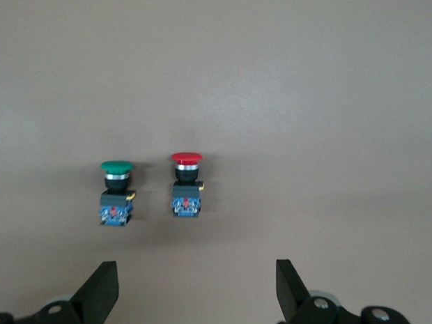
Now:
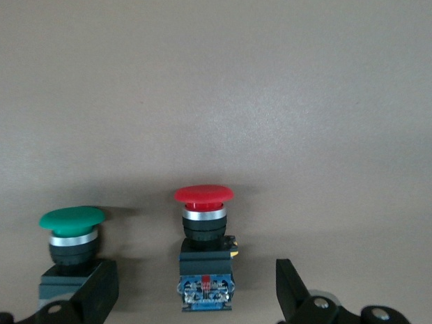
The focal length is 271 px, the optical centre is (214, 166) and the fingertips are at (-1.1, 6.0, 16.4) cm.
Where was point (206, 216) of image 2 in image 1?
[187, 168]
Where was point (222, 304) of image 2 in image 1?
[194, 213]
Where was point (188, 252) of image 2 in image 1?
[177, 186]
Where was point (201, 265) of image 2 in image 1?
[183, 193]
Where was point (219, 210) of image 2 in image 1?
[194, 165]
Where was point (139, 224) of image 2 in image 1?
[151, 171]
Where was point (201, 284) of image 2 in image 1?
[183, 202]
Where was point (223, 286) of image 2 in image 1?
[194, 204]
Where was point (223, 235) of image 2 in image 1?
[196, 178]
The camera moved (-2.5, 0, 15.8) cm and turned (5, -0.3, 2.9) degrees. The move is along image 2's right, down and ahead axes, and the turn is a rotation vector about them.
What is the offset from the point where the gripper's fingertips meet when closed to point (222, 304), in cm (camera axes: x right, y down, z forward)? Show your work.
In image 1: (194, 213)
Lens distortion: small
With the camera's turn undone = (194, 213) rotated by (-5, 0.3, -2.9) degrees = (198, 239)
Disparity in y = 239 − 304 = -65 px
Pixels from centre = 239 − 166 = 73 px
Depth = (focal length × move down − pixels from centre × move ahead) ÷ disparity = (271 × 0 − 73 × 15.8) ÷ (-65) = (0 − 1153.4) ÷ (-65) = -1153.4 ÷ (-65) = 17.7 cm
Right of the camera = (x − centre x) × depth ÷ focal length = (222 − 214) × 17.7 ÷ 271 = 0.5 cm
Down from the camera = (y − centre y) × depth ÷ focal length = (304 − 166) × 17.7 ÷ 271 = 9.0 cm
From the fingertips = (right, down, depth) − fingertips = (0.5, 9.0, 17.7) − (-1.1, 6.0, 16.4) = (1.6, 3.0, 1.3) cm
Between the fingers? no
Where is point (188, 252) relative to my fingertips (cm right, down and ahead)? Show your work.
In image 1: (177, 186)
Lens distortion: small
With the camera's turn undone = (177, 186) rotated by (-5, 0.3, -2.9) degrees = (180, 212)
Disparity in y = 212 − 252 = -40 px
Pixels from centre = 212 − 166 = 46 px
Depth = (focal length × move down − pixels from centre × move ahead) ÷ disparity = (271 × 0 − 46 × 15.8) ÷ (-40) = (0 − 726.8) ÷ (-40) = -726.8 ÷ (-40) = 18.2 cm
Right of the camera = (x − centre x) × depth ÷ focal length = (188 − 214) × 18.2 ÷ 271 = -1.7 cm
Down from the camera = (y − centre y) × depth ÷ focal length = (252 − 166) × 18.2 ÷ 271 = 5.8 cm
From the fingertips = (right, down, depth) − fingertips = (-1.7, 5.8, 18.2) − (-1.1, 6.0, 16.4) = (-0.6, -0.2, 1.8) cm
Between the fingers? no
